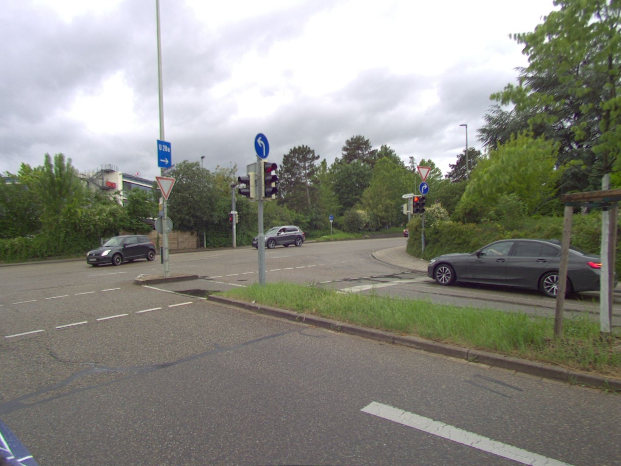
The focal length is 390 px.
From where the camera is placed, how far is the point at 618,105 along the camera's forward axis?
4.14 m

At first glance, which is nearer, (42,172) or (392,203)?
(42,172)

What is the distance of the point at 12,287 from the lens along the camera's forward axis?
13.6 metres

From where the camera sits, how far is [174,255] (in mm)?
33686

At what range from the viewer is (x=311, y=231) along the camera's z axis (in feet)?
187

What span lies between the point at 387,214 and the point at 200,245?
1042 inches

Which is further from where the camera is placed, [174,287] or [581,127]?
[174,287]

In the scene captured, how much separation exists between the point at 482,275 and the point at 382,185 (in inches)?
1953

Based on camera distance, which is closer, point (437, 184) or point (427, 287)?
point (427, 287)

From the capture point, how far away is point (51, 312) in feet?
27.4

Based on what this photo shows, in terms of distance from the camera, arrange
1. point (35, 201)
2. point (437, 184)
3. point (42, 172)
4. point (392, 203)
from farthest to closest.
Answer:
point (437, 184) > point (392, 203) > point (35, 201) > point (42, 172)

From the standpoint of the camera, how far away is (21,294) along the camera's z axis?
11662 millimetres

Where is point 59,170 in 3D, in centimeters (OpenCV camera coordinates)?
(-1953, -474, 2960)

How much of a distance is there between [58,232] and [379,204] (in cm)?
3837

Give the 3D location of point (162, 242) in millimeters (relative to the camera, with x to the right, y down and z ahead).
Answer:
(-13579, 813, 35093)

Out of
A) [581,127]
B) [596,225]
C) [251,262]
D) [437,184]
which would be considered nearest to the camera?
[581,127]

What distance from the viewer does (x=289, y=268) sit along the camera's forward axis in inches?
689

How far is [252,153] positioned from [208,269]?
9733 mm

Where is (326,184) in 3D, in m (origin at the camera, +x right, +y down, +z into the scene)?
(3.37, -9.54, 78.68)

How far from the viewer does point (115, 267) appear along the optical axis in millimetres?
20685

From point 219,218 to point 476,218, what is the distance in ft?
79.9

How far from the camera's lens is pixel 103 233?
32024 millimetres

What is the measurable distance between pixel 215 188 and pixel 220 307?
37.7 feet
